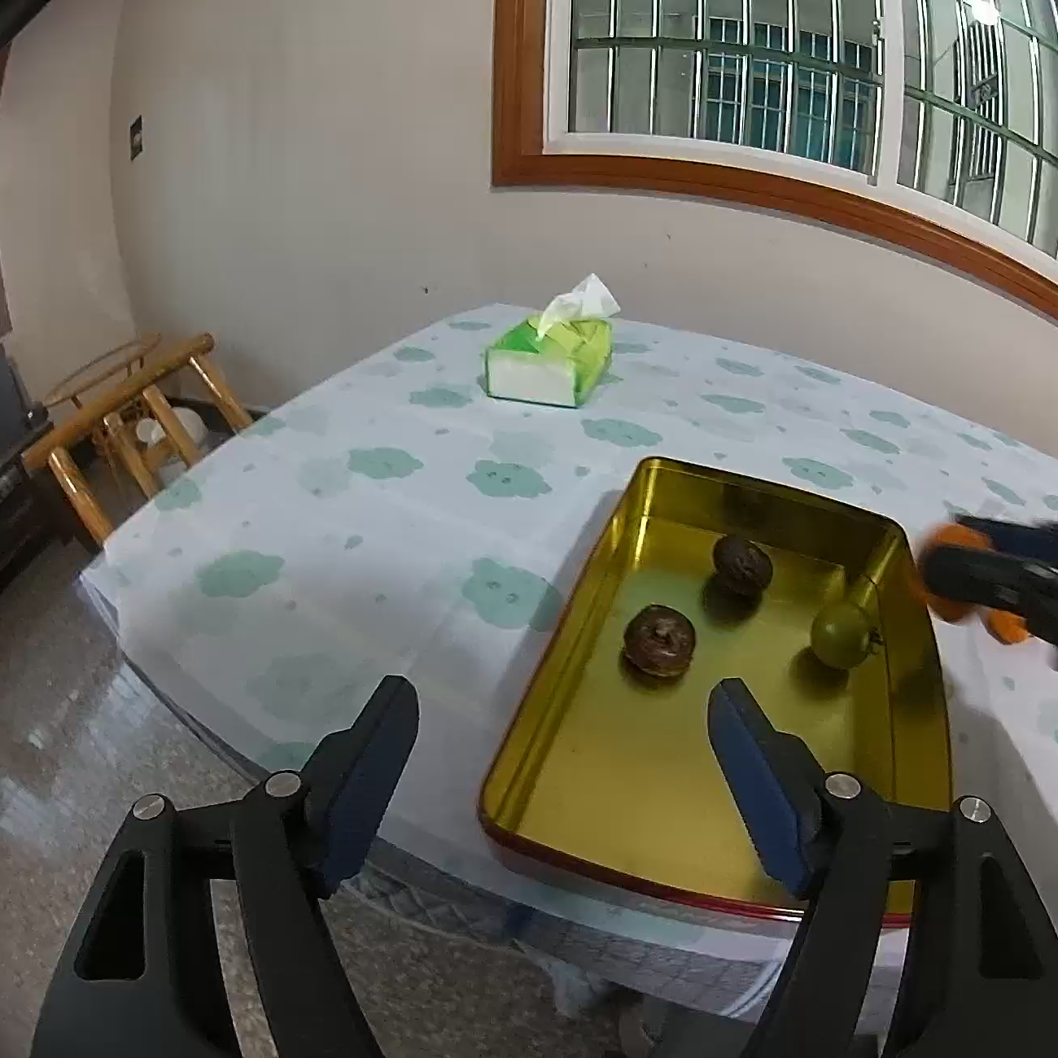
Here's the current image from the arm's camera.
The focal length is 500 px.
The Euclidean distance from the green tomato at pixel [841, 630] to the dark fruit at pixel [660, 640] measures 4 in.
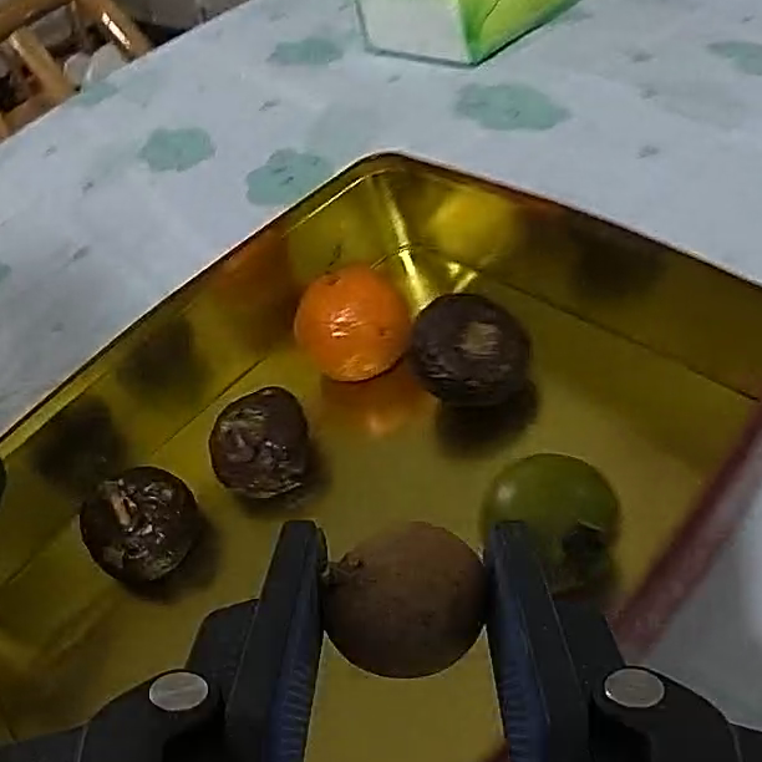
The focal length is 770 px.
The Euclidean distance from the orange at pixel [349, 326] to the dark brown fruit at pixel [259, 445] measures 2 in.
